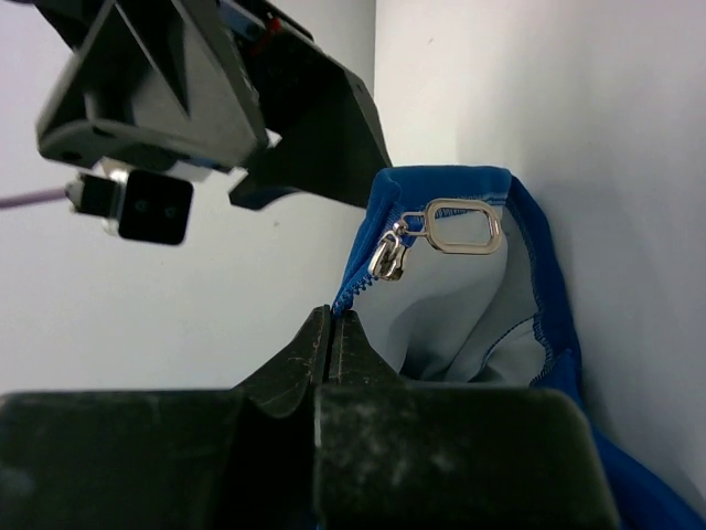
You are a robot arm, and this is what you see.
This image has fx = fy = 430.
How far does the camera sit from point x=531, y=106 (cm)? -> 28.5 centimetres
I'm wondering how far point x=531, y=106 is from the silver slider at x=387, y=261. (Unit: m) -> 0.213 metres
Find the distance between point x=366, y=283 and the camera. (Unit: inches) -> 5.4 inches
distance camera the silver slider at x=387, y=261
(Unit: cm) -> 13.2 centimetres
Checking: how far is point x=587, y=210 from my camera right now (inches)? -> 9.1 inches
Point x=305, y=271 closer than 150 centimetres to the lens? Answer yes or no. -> yes
